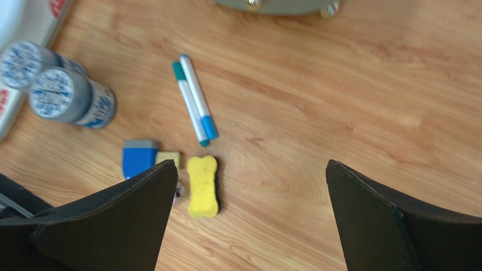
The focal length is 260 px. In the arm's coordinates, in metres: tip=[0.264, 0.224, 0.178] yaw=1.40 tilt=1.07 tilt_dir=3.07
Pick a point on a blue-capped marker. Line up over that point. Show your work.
Blue-capped marker: at (208, 123)
Spot straight below the gripper: (277, 176)
Gap right in the image ≈ -0.083 m
Gap up in the image ≈ 0.066 m
Image right, in the arm's axes = (cos(yaw), sin(yaw)) = (cos(1.40), sin(1.40)) = (0.170, 0.985)
Image up, in the arm's axes = (-sin(yaw), cos(yaw)) = (-0.985, 0.170)
Move = gap right × image right + gap up × image up = -0.083 × (0.170, 0.985) + 0.066 × (-0.985, 0.170) = (-0.079, -0.071) m
Goal = tip + move = (0.264, 0.224) + (-0.079, -0.071) = (0.185, 0.153) m
Distance to move = √((-0.079)² + (-0.071)²) = 0.106 m
Lined up already (within 0.02 m)? 0.106 ≥ 0.02, so no
